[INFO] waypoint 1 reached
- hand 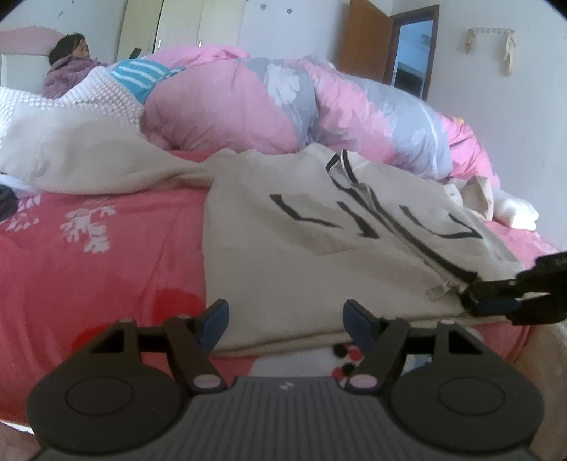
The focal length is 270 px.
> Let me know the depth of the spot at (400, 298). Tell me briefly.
Depth: 22.1 centimetres.
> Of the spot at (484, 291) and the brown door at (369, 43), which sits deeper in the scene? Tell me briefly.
The brown door at (369, 43), it's more distant.
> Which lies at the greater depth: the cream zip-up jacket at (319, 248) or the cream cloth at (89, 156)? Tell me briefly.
The more distant is the cream cloth.
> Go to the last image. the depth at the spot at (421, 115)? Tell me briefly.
The spot at (421, 115) sits about 67.4 centimetres away.
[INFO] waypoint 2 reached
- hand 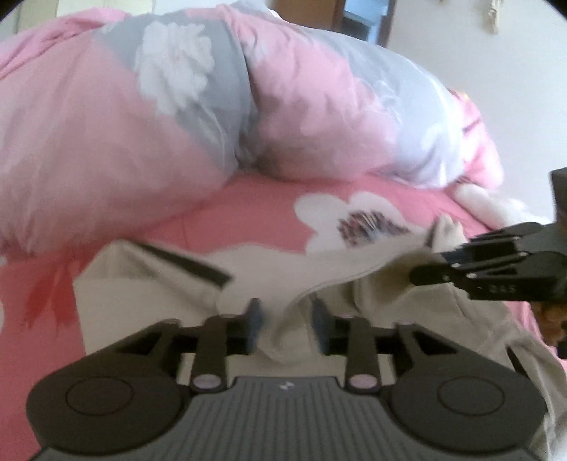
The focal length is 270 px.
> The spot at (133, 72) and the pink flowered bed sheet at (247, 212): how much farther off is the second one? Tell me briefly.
Something like 14.6 centimetres.
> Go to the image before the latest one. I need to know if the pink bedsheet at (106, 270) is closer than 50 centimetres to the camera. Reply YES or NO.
YES
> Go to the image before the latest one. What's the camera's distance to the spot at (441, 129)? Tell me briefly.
Somewhere near 70.0 centimetres.
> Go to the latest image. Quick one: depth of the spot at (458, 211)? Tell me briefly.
About 49.5 centimetres.
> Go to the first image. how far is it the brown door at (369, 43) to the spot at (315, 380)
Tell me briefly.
Looks like 301.4 centimetres.
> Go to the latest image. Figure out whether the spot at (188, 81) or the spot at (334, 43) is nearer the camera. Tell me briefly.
The spot at (188, 81) sits closer.
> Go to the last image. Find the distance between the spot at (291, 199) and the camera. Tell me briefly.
39.6 centimetres, roughly.
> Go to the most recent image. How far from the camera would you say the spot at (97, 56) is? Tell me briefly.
It's roughly 18.2 centimetres from the lens.
